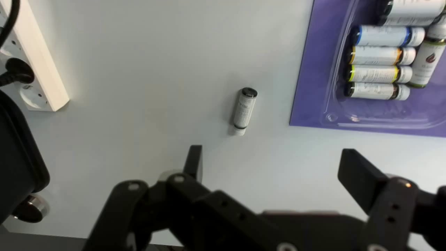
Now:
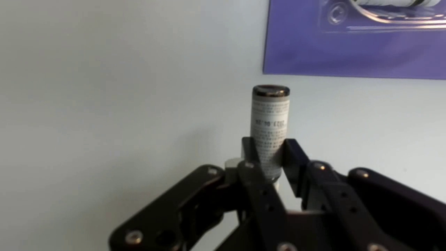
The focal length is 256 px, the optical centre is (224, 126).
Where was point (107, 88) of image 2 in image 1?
[194, 127]
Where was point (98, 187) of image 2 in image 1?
hidden
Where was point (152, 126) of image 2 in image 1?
[218, 147]
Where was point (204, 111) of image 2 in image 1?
[251, 141]
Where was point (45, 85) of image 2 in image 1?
[158, 123]
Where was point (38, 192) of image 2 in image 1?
[147, 177]
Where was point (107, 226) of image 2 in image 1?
hidden
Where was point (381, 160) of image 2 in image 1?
hidden
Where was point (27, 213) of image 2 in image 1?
hidden
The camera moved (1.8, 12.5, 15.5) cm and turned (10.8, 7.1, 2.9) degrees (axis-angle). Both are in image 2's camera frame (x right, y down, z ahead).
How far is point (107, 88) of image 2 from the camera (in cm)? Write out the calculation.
In image 1: (194, 127)
Lens distortion: small
Without the rotation = (194, 127) rotated by (-10.8, -7.1, -2.9) degrees = (162, 179)
Parallax in y = 179 − 88 = 91 px
Pixels from centre = 179 − 126 = 53 px
Depth = (focal length × move down − pixels from centre × move ahead) ÷ parallax = (256 × 12.5 − 53 × 15.5) ÷ 91 = (3200 − 821.5) ÷ 91 = 2378.5 ÷ 91 = 26.1 cm
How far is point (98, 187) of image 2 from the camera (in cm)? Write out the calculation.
In image 1: hidden, so can't triangulate
Depth by eye ≈ 31.4 cm
